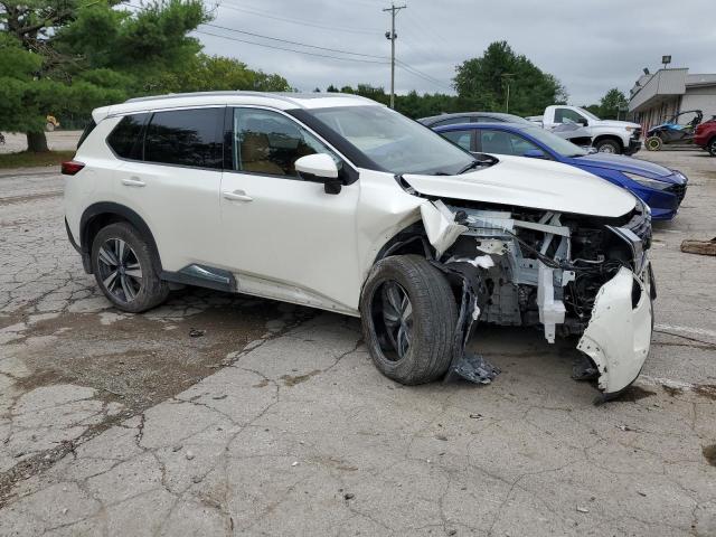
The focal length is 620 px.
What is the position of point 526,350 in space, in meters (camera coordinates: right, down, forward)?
(1.17, 0.57, 4.27)

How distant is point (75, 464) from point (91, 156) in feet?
10.2

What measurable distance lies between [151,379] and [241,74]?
2491 inches

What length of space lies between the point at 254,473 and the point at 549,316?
176 cm

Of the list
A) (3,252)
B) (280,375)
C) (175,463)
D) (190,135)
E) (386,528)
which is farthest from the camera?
(3,252)

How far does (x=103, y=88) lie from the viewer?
64.8 ft

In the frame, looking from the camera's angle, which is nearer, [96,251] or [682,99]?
[96,251]

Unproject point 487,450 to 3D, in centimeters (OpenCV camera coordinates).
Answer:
(64, 90, 305)

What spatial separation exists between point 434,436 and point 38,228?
25.6 feet

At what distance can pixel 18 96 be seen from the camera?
720 inches

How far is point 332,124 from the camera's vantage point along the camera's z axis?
4258 mm

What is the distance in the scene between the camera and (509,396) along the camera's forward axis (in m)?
3.62

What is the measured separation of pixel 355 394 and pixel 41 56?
788 inches

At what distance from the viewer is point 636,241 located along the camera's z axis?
3.52 m

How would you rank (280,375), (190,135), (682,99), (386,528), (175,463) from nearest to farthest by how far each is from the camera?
1. (386,528)
2. (175,463)
3. (280,375)
4. (190,135)
5. (682,99)

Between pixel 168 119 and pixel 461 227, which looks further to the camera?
pixel 168 119

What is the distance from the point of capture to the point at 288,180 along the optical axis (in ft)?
13.9

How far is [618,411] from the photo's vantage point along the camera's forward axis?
3.41 m

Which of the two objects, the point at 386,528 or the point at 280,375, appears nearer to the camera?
the point at 386,528

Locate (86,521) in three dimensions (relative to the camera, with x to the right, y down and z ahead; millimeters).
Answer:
(-1151, 1075, 2613)

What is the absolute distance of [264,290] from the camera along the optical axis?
4.51 meters

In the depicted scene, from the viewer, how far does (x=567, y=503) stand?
8.62 ft

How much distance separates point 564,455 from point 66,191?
4.60 m
